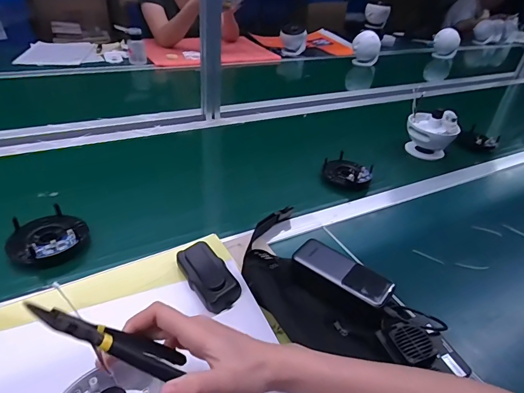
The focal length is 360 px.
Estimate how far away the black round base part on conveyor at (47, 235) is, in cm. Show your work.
Edge pixels: (5, 241), (89, 241)
True size ≈ 12.1 cm
Apparent size = 89 − 5 = 84 px
Distance from the camera = focal length × true size / apparent size = 360 × 12.1 / 84 = 51.9 cm
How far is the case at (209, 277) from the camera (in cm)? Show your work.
Edge pixels: (187, 247), (230, 308)
True size ≈ 9.9 cm
Apparent size = √((230 − 187)² + (308 − 247)²) = 75 px
Distance from the camera = focal length × true size / apparent size = 360 × 9.9 / 75 = 47.5 cm
